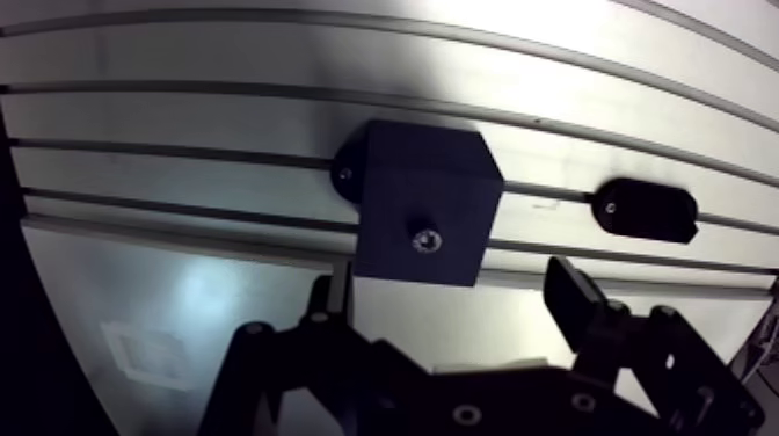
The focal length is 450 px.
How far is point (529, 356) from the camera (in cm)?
39.1
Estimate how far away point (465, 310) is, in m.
0.36
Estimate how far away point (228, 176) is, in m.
0.31
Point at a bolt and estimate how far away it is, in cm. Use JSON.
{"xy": [428, 241], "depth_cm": 24.6}
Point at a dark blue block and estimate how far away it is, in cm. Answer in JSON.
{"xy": [434, 179], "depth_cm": 22.9}
